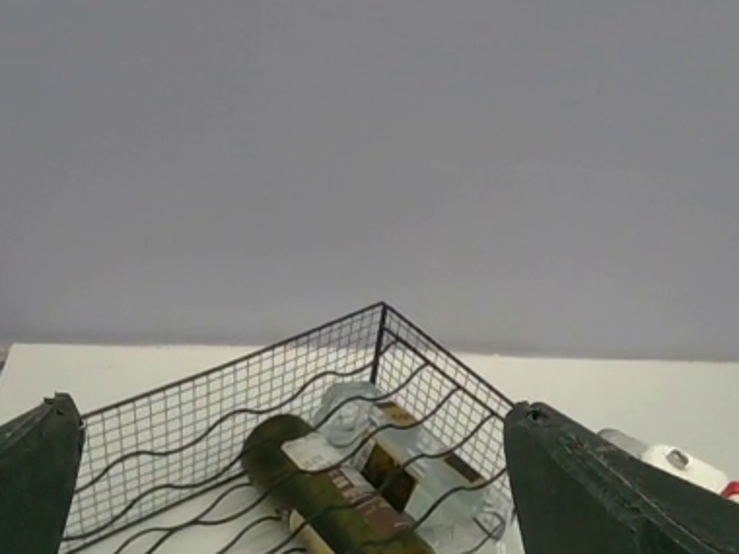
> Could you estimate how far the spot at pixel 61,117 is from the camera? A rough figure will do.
About 28 inches.
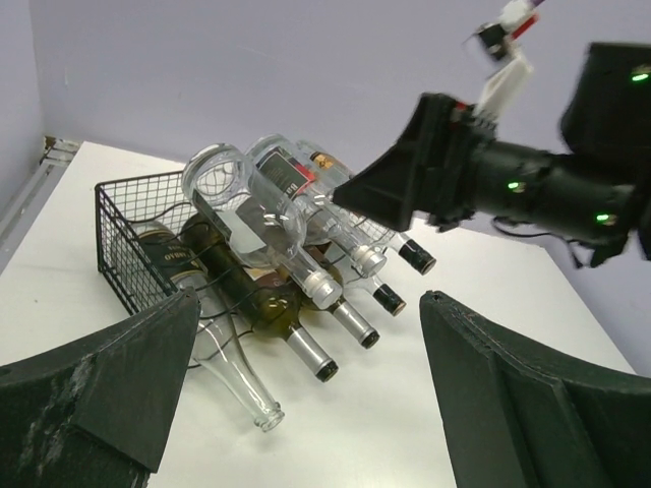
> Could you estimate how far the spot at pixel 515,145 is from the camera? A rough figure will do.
About 11 inches.
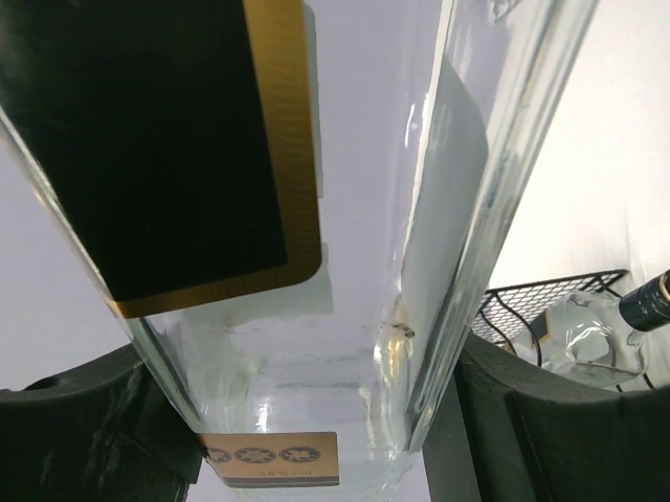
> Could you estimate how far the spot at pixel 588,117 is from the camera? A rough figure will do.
About 16 inches.
